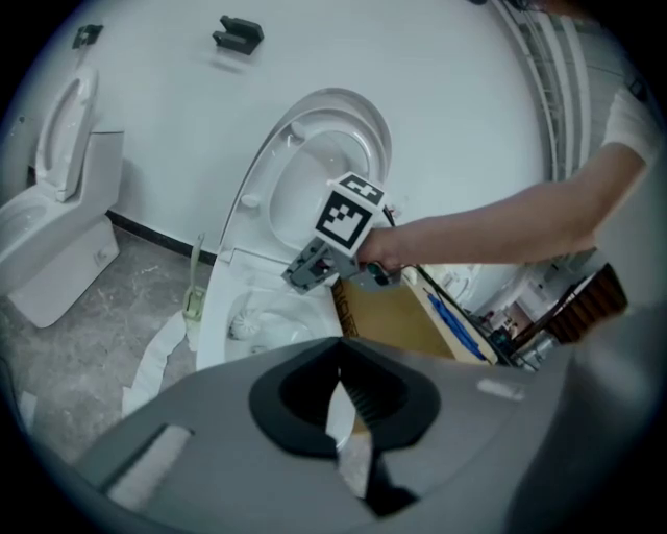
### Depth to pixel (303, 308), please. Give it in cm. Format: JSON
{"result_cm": 47.5}

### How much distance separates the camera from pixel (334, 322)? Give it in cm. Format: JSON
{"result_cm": 45.6}

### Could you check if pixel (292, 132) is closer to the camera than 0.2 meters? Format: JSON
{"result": false}

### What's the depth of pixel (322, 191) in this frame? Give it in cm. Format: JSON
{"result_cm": 43.8}

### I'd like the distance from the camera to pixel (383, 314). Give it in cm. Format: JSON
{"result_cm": 39.7}

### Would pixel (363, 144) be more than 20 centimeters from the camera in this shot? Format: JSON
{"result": true}

